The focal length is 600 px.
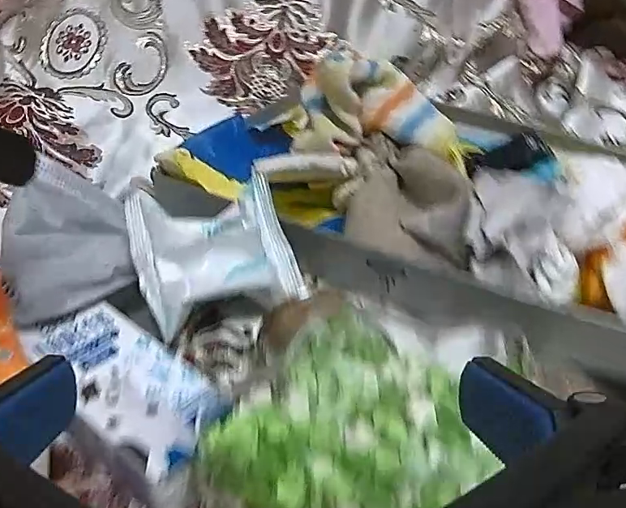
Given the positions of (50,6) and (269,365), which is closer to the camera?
(269,365)

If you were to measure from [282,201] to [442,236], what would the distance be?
10.8 cm

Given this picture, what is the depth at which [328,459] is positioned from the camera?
198 millimetres

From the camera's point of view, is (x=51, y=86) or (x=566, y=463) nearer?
(x=566, y=463)

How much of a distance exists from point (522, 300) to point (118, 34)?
0.450m

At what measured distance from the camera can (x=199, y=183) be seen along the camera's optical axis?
1.198ft

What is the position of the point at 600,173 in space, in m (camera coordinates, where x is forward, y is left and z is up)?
(0.341, -0.179, 0.047)

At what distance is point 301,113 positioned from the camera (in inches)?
20.43

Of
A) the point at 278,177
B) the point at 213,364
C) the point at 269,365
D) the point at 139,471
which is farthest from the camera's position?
the point at 278,177

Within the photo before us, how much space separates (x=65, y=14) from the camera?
1.716ft

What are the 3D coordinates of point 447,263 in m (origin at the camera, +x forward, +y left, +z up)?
(0.340, -0.077, -0.006)

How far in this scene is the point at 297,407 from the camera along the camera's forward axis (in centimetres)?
21.6

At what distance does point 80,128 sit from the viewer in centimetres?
43.8

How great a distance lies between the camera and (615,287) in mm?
297

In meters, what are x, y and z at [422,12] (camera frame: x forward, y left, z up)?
(0.598, -0.120, 0.255)

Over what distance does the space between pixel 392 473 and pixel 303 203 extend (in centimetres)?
23.0

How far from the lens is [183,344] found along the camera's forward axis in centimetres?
28.4

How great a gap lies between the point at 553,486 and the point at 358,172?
335 millimetres

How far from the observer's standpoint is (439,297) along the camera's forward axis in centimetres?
30.4

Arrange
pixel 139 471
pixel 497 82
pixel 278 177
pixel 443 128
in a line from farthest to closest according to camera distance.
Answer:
1. pixel 497 82
2. pixel 443 128
3. pixel 278 177
4. pixel 139 471

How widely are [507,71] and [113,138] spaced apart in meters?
0.396

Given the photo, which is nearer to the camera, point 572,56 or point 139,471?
point 139,471

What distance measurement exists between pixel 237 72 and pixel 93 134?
0.181m
